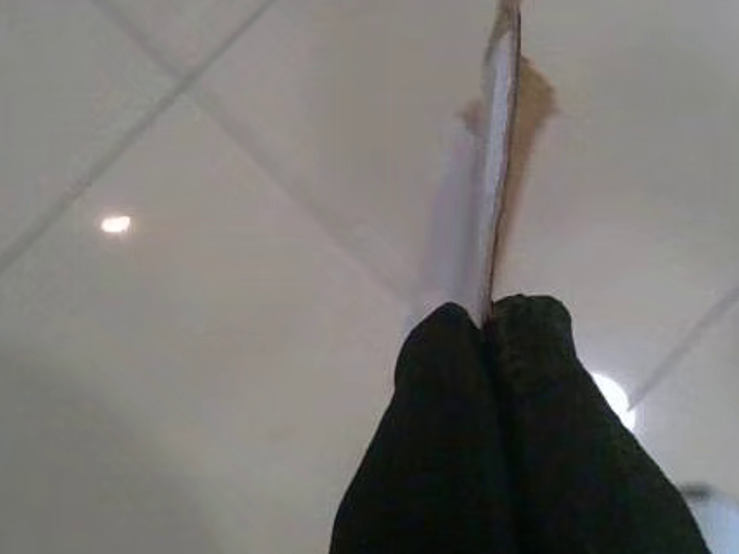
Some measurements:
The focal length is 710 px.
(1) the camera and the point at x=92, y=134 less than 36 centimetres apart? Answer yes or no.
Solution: no
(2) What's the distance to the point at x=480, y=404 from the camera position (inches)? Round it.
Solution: Around 3 inches.
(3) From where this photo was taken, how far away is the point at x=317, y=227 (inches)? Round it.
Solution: Close to 26 inches.
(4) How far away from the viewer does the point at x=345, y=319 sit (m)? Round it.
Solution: Around 0.63 metres.
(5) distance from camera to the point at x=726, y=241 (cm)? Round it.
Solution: The camera is 58 centimetres from the point at x=726, y=241.
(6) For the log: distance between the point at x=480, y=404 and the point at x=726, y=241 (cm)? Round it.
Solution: My estimate is 59 centimetres.
